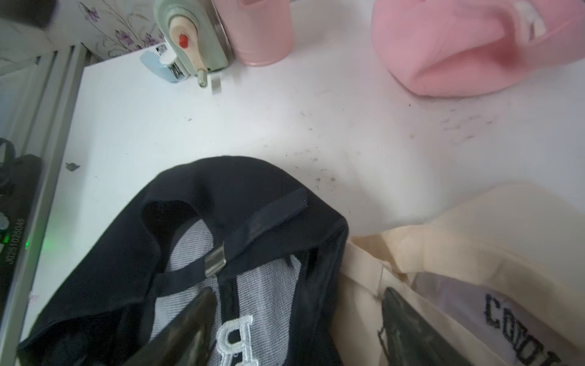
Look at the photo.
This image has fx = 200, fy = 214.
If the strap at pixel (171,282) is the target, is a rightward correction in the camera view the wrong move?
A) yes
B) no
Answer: A) yes
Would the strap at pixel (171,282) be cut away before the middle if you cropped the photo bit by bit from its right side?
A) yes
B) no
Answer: B) no
